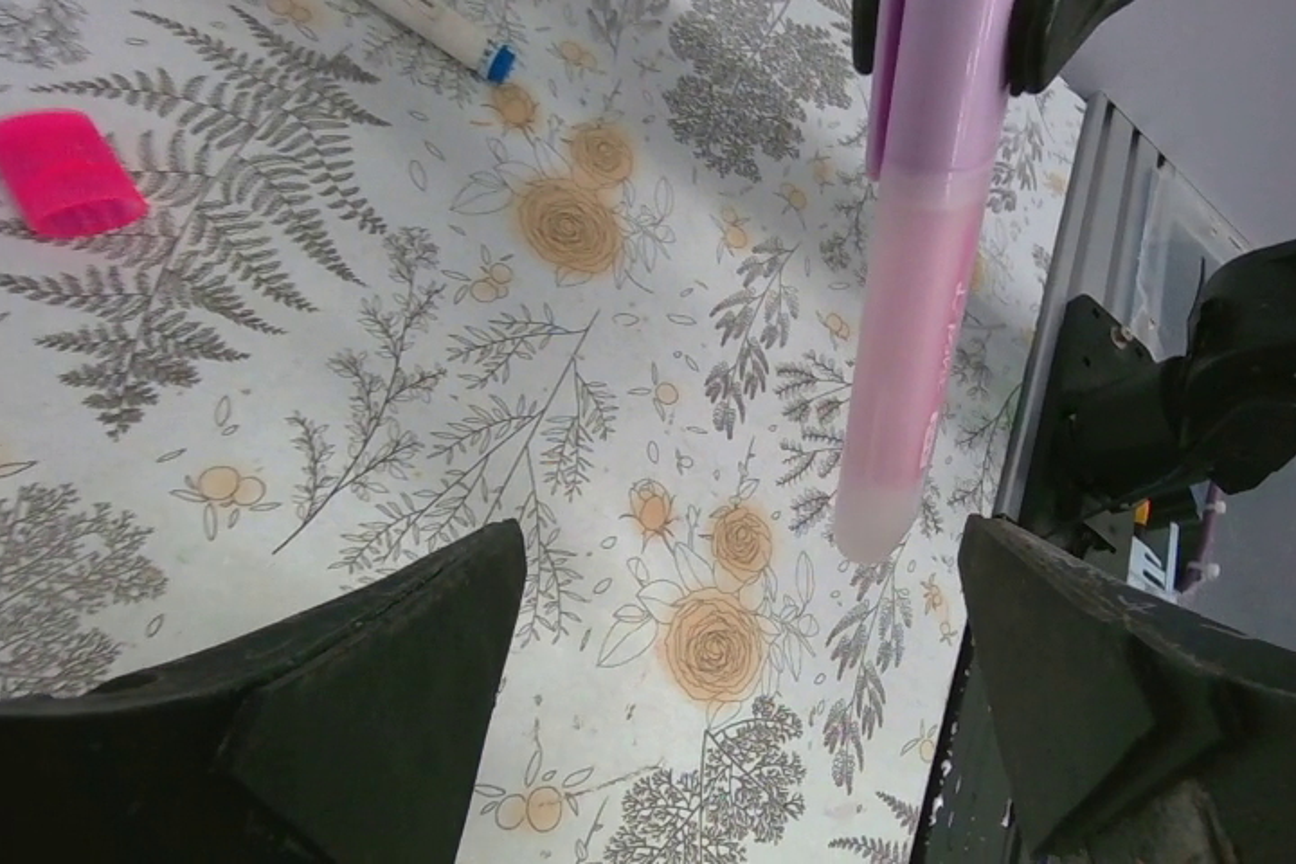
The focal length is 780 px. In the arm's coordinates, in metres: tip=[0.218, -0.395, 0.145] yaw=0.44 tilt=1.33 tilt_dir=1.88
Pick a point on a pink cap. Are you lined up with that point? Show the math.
Pink cap: at (67, 180)
Where the gripper would land, going straight down: (548, 639)
Gap right in the picture ~ -0.154 m
Gap up in the picture ~ 0.108 m
Picture right, in the arm's axes = (cos(yaw), sin(yaw)) = (cos(0.44), sin(0.44)) = (0.905, 0.426)
Picture up, in the arm's axes = (-sin(yaw), cos(yaw)) = (-0.426, 0.905)
Move = gap right * picture right + gap up * picture up = -0.154 * (0.905, 0.426) + 0.108 * (-0.426, 0.905) = (-0.185, 0.032) m
Goal = tip + move = (0.218, -0.395) + (-0.185, 0.032) = (0.033, -0.363) m
Length of the move = sqrt((-0.185)**2 + 0.032**2) = 0.188 m
Lined up (within 0.02 m)? 0.188 >= 0.02, so no
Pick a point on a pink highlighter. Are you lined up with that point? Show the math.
Pink highlighter: at (936, 80)
Where the gripper would land, going straight down: (548, 639)
Gap right in the picture ~ -0.008 m (as if seen from straight overhead; perspective puts the point's pixel right of the landing spot)
Gap up in the picture ~ 0.046 m
Picture right, in the arm's axes = (cos(yaw), sin(yaw)) = (cos(0.44), sin(0.44)) = (0.905, 0.426)
Picture up, in the arm's axes = (-sin(yaw), cos(yaw)) = (-0.426, 0.905)
Move = gap right * picture right + gap up * picture up = -0.008 * (0.905, 0.426) + 0.046 * (-0.426, 0.905) = (-0.027, 0.038) m
Goal = tip + move = (0.218, -0.395) + (-0.027, 0.038) = (0.191, -0.357) m
Length of the move = sqrt((-0.027)**2 + 0.038**2) = 0.047 m
Lined up (within 0.02 m)? 0.047 >= 0.02, so no
